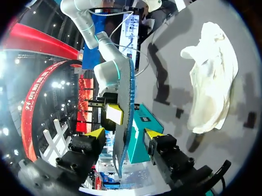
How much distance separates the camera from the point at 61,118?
The point at 61,118 sits about 509.6 cm away.
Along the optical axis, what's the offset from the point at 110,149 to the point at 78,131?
152.5 cm farther.
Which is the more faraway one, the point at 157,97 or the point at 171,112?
The point at 157,97.
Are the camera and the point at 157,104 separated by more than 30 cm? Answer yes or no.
yes
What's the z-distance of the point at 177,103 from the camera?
About 32.1 cm from the camera.
